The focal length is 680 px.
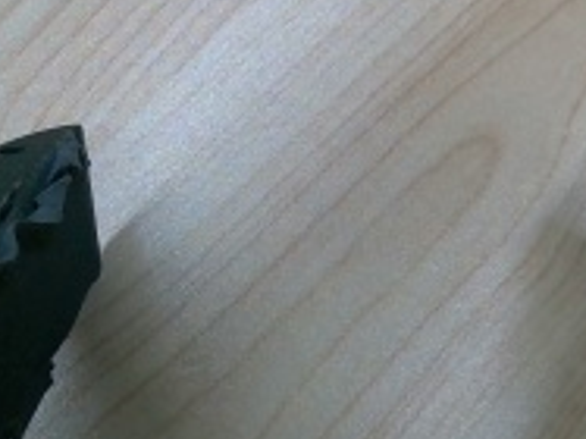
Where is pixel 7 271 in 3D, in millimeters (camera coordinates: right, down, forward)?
(-29, 5, 70)

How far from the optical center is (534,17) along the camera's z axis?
117mm

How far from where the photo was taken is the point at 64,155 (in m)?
0.083

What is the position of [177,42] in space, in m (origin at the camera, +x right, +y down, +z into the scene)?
(-0.020, -0.031, 0.117)

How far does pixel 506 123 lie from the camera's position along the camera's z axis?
0.109m

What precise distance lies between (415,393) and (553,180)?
40 mm

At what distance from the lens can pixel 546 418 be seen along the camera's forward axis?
0.093 meters

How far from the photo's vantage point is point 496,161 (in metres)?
0.107

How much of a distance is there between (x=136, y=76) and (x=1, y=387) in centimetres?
6.1

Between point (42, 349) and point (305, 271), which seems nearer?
point (42, 349)

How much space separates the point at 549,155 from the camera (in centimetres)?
10.7

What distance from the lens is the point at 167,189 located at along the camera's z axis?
10.6cm

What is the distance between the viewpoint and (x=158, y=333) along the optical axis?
3.86 inches

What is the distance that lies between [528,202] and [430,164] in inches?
0.63

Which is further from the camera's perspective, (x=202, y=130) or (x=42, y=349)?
(x=202, y=130)

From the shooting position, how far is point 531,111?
0.110m

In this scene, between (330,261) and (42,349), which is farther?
(330,261)

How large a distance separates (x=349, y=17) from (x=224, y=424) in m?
0.070

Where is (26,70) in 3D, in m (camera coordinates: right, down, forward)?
(-0.045, -0.025, 0.115)

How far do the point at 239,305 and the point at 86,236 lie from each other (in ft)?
0.079
